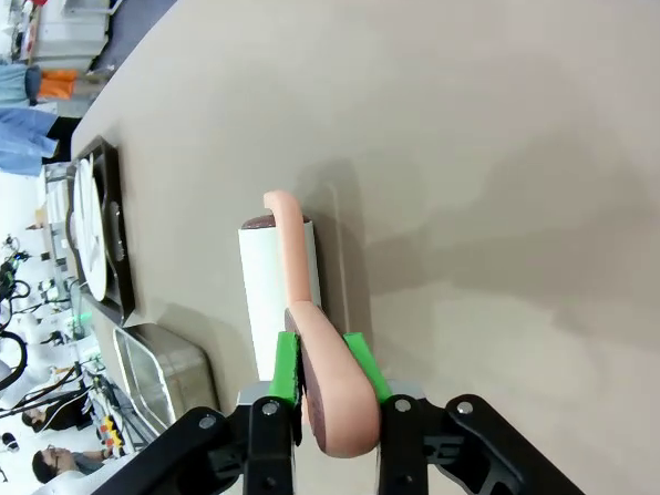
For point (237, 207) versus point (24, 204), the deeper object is point (24, 204).
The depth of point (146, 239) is 18.2 inches.
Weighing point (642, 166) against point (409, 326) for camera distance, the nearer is point (642, 166).
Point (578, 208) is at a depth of 5.3 inches.
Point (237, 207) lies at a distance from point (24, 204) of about 180.7 inches.
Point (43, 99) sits 110.9 inches from the camera.
